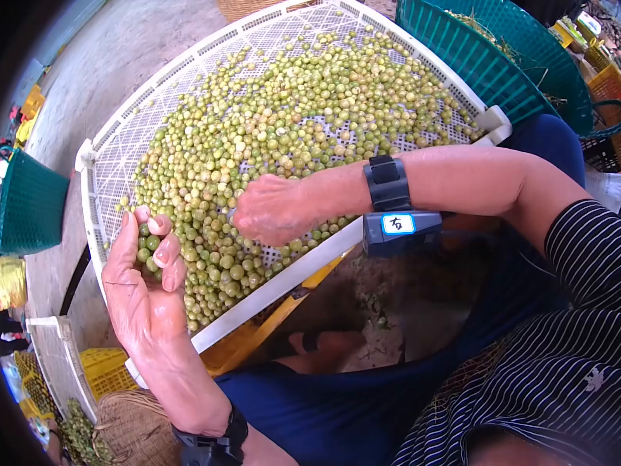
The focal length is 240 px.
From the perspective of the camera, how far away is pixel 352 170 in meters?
0.223

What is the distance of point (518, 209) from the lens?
165 mm

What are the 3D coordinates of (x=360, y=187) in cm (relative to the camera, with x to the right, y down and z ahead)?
(4.5, -4.2, 21.4)

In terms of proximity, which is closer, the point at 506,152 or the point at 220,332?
the point at 506,152

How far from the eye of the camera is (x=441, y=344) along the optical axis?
0.364 meters

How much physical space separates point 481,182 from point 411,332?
18.52 inches

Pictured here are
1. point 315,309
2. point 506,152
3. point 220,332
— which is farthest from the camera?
point 315,309

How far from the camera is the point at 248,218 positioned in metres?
0.250

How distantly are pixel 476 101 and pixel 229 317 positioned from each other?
21.38 inches

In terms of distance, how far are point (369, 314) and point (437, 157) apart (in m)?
0.524

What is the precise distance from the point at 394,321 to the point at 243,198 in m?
0.539

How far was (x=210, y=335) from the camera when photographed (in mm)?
293

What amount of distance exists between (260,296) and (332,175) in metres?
0.175

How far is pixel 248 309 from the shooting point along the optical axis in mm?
293

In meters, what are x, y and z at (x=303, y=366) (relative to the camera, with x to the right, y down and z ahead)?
(-0.018, 0.230, 0.371)

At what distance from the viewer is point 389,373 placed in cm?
31.2

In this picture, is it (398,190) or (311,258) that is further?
(311,258)

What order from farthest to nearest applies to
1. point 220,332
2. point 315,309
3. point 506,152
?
1. point 315,309
2. point 220,332
3. point 506,152

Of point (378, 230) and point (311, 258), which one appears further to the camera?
point (311, 258)

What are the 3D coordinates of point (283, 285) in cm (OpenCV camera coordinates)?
(-3.5, 6.6, 29.6)

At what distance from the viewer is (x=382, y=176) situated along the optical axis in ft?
0.656

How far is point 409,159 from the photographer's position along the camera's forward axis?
0.199 metres

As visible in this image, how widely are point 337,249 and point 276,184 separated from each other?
10.8 cm
